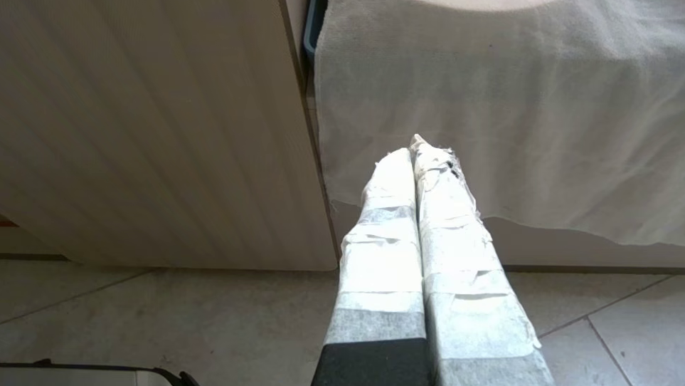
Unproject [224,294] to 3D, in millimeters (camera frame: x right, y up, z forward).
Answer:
(-188, -162, 741)

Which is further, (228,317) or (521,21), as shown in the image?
(228,317)

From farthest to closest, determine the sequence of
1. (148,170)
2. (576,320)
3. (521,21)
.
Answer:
(576,320), (148,170), (521,21)

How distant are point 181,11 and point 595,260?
62.1 cm

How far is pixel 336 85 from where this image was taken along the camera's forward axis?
370 mm

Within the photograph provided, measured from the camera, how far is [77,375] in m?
0.448

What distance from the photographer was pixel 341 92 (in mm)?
374

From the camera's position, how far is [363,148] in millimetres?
421

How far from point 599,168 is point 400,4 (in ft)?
0.845

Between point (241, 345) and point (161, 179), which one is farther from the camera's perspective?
point (241, 345)

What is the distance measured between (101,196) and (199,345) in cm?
28.8

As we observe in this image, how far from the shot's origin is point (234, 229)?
0.586m

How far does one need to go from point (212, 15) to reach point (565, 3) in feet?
0.825

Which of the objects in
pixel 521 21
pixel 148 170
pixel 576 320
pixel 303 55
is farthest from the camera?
pixel 576 320

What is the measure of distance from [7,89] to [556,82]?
0.437 meters

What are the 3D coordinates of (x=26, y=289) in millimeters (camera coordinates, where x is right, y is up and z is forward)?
(-516, -158, 775)

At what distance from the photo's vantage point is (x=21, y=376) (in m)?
0.456

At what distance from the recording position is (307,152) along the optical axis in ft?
1.406

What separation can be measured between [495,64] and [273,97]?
0.175 metres

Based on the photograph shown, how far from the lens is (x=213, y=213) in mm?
550

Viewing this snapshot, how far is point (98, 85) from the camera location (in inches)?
14.33

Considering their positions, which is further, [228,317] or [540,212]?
[228,317]

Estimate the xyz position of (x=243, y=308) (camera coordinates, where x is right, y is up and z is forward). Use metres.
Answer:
(-0.154, -0.180, 0.726)
